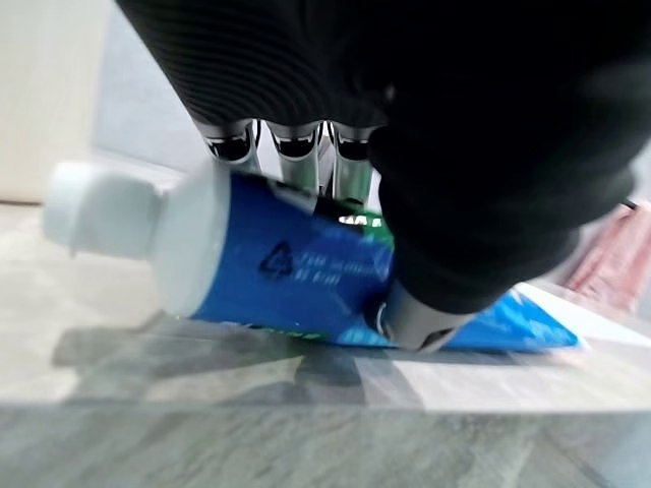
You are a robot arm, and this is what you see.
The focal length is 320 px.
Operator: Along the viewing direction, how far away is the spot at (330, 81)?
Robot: 61 mm
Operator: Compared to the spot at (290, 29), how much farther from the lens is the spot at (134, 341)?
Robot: 67 mm
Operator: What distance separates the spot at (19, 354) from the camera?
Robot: 96 mm
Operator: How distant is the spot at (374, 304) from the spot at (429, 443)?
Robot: 68 mm
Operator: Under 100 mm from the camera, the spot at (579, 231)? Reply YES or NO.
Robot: YES
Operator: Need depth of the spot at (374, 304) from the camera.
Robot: 129 mm
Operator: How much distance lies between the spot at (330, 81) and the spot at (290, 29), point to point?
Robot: 12 mm
